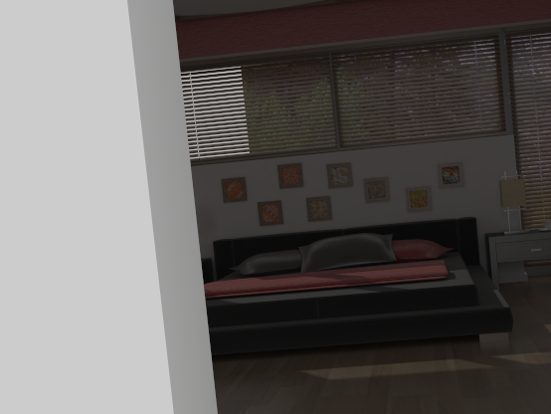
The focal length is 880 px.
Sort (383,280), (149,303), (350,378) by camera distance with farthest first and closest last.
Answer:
(383,280) → (350,378) → (149,303)

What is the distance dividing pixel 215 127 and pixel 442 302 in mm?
3401

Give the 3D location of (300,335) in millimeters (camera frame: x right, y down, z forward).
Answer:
(142, 720, 4902)

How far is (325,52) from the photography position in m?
7.58

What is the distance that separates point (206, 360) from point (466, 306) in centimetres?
390

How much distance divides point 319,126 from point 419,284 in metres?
2.72

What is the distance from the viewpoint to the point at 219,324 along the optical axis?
5139mm

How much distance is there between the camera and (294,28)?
24.3 feet

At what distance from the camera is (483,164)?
7.10 metres

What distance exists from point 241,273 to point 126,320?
560 centimetres

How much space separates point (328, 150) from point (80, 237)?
259 inches

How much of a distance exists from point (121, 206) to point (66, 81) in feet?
0.51

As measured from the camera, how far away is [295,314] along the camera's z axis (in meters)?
5.06

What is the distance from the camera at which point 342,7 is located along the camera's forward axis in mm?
7338

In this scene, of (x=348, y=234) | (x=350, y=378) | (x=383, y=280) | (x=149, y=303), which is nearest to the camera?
(x=149, y=303)

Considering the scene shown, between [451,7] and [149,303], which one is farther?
[451,7]

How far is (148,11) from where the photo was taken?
1100mm

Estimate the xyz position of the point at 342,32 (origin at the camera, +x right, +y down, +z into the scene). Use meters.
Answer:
(0.56, -1.44, 7.35)

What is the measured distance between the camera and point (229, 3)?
6.56 m

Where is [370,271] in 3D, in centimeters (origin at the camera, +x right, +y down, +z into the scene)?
(62, 42, 570)

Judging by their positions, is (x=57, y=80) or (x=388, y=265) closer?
(x=57, y=80)

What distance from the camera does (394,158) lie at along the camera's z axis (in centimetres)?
722

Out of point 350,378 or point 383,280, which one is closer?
point 350,378
